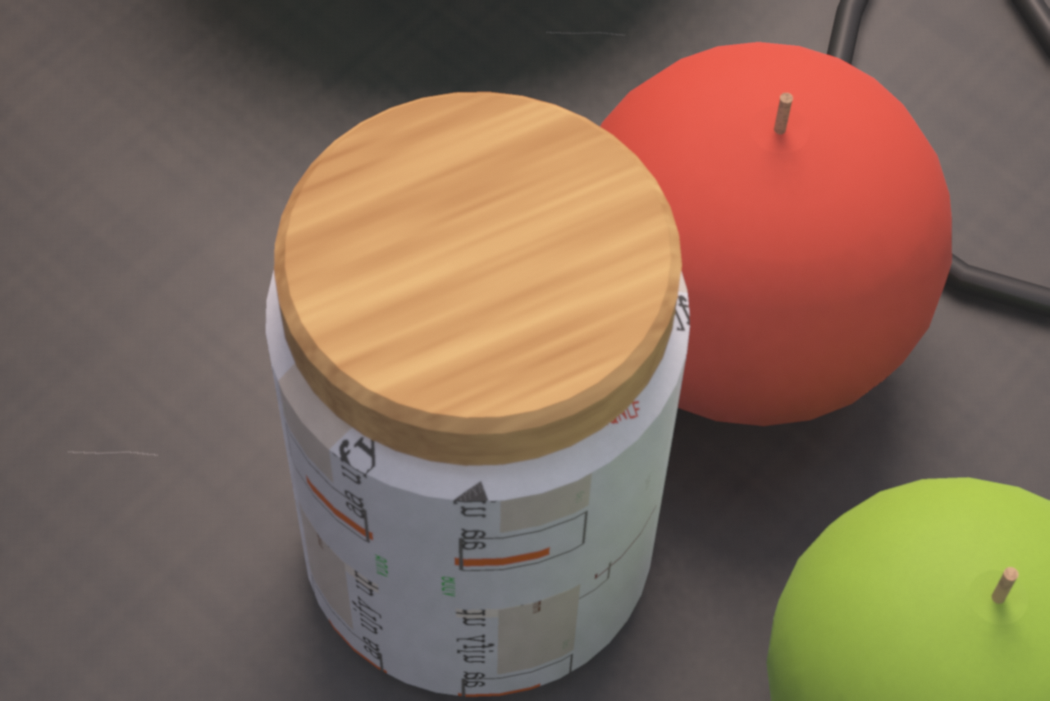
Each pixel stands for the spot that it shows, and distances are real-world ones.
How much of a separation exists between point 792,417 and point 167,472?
136 mm

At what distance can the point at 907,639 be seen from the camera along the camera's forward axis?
14.33 inches

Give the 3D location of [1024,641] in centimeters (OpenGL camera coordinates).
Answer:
(8.8, -5.1, -36.1)

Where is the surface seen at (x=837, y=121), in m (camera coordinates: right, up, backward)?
(0.062, 0.045, -0.409)

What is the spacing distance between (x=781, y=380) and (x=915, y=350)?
6.9 centimetres

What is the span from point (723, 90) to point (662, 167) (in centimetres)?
2.1

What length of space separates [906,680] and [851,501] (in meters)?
0.091

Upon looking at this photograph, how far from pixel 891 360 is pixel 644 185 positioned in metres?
0.096

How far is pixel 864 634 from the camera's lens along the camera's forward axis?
36.8cm

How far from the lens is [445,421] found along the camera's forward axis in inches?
12.88

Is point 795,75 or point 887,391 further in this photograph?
point 887,391

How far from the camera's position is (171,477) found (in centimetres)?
44.9

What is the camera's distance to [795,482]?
451 millimetres

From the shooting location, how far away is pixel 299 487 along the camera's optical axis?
382 mm

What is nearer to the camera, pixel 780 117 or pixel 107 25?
pixel 780 117

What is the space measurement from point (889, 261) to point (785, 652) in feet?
0.265

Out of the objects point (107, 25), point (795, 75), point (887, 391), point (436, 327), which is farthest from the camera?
point (107, 25)

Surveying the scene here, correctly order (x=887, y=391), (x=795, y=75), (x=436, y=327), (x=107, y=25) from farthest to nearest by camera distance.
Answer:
(x=107, y=25) → (x=887, y=391) → (x=795, y=75) → (x=436, y=327)

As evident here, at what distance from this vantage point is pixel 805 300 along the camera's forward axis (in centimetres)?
40.2

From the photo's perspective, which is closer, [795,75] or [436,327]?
[436,327]

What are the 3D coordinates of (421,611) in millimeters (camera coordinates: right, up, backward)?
(-19, -49, -385)

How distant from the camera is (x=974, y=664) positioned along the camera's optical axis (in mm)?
360

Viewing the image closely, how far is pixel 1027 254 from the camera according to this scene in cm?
48.3
